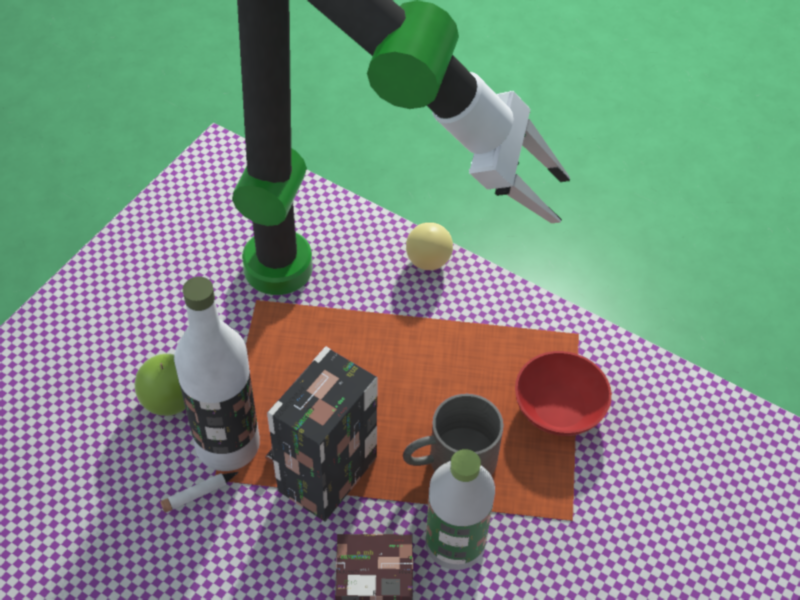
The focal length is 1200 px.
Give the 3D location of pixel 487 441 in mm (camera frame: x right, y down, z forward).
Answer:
(104, 167, 1418)

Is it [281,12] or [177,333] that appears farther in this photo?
[177,333]

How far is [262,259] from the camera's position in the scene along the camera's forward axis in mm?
1524

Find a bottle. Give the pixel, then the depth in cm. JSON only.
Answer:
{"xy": [215, 383], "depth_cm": 124.4}

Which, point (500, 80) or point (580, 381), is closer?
point (580, 381)

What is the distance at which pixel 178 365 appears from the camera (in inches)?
49.26

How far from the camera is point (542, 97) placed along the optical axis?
3.058 metres

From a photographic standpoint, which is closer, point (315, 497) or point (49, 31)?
point (315, 497)

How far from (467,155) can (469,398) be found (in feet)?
5.339

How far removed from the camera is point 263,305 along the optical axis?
153.6 centimetres

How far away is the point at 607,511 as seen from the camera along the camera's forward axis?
54.05 inches

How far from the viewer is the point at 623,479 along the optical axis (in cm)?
139.8

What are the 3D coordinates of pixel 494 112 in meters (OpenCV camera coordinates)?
(0.092, -0.183, 1.172)

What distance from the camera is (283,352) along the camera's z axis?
1493 millimetres

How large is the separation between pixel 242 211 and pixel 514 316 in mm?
372

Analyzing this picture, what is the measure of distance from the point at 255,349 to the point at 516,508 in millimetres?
381

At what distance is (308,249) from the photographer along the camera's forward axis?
1.550 m

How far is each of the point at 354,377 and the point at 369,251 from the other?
0.360 m
